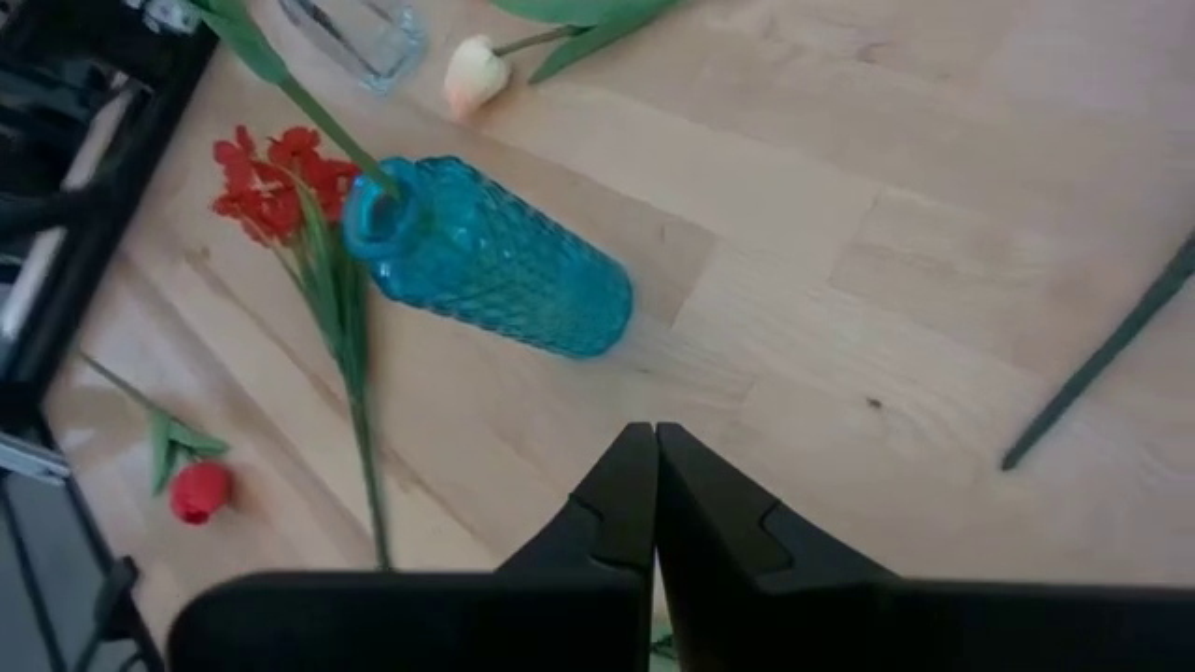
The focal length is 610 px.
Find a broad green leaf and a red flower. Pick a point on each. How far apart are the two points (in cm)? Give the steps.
Broad green leaf: at (583, 43), depth ≈ 33.5 cm
Red flower: at (200, 486), depth ≈ 39.9 cm
Offset across the image ≈ 36.7 cm
Depth offset = 39.9 - 33.5 = 6.4 cm
Distance = √(offset across the image² + depth offset²) = √(36.7² + 6.4²) = 37.3 cm
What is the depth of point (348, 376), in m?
0.365
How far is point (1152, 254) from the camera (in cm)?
20.1
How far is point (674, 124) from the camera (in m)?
0.302
